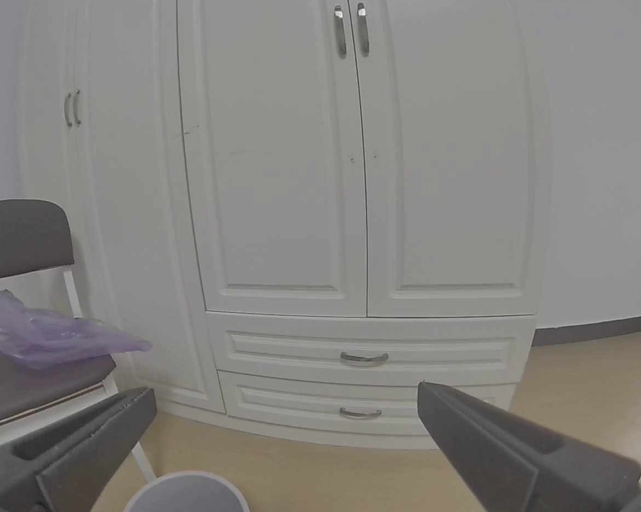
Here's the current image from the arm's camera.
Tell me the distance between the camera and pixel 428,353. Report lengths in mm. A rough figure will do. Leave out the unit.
623
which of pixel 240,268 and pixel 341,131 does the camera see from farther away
pixel 240,268
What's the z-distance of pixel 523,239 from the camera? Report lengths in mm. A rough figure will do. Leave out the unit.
538
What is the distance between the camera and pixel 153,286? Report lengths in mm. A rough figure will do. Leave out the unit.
694
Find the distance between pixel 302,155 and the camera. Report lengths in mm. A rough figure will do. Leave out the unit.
557
